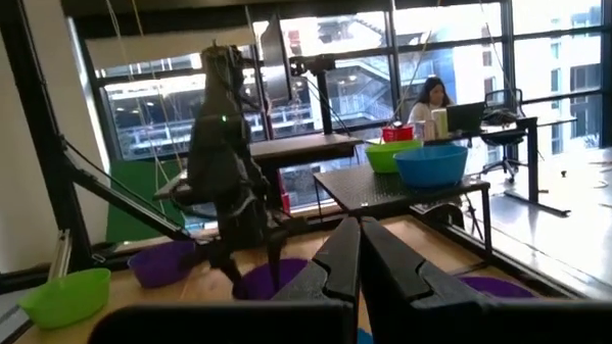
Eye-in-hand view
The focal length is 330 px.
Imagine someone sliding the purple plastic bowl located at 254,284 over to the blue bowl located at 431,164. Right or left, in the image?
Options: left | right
right
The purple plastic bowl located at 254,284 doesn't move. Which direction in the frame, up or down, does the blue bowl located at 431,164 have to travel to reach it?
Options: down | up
down
